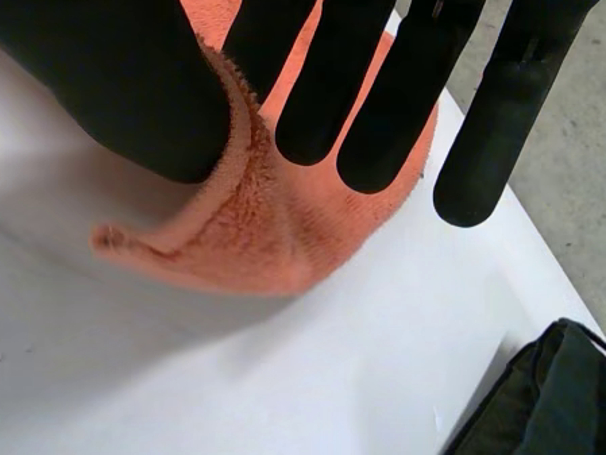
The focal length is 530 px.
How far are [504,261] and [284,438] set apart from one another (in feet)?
0.983

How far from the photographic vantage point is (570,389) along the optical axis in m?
0.239

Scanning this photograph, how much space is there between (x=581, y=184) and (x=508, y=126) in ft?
1.605

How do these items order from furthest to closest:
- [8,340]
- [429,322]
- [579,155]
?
[579,155] → [429,322] → [8,340]

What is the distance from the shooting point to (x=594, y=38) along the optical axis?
0.505m

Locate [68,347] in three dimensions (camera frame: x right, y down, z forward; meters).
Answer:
(-0.066, 0.033, 0.149)

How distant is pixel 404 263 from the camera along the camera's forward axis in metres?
0.308

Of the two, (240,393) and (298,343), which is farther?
(298,343)

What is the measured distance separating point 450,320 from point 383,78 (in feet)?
0.718

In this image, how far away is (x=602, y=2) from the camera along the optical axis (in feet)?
1.629

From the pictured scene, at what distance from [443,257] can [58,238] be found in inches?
9.89

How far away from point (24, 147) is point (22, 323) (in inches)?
2.30

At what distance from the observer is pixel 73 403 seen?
14.3cm

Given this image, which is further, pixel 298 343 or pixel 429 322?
pixel 429 322

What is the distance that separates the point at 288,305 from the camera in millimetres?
222

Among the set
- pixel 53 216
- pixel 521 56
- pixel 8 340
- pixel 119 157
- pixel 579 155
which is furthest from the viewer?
pixel 579 155

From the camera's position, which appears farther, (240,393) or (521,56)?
(240,393)

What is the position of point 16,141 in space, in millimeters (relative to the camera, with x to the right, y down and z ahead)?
(-91, -27, 166)

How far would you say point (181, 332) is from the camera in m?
0.178

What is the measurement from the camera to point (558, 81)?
0.530 m

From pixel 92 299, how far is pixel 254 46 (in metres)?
0.090

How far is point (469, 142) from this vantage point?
0.391 ft

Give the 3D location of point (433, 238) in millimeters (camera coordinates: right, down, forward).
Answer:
(86, 7, 353)
